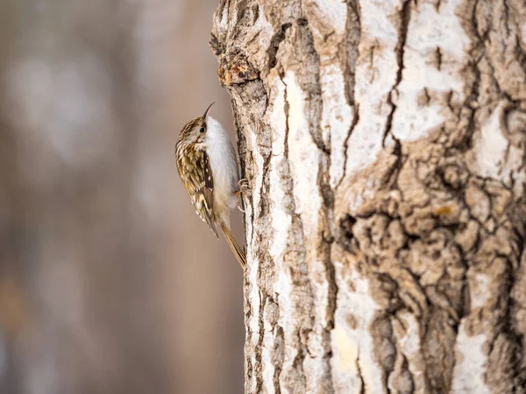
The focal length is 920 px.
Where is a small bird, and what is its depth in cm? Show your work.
Position in the image: (210, 174)
Endpoints: (195, 118), (244, 269)
Size in pixels = √((244 - 195)² + (269 - 118)²) = 159 px
Real size ≈ 11.2 cm
Depth = focal length × real size / size in pixels = 920 × 11.2 / 159 = 64.8 cm
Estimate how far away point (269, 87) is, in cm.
43.9
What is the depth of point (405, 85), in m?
0.403
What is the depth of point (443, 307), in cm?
39.6
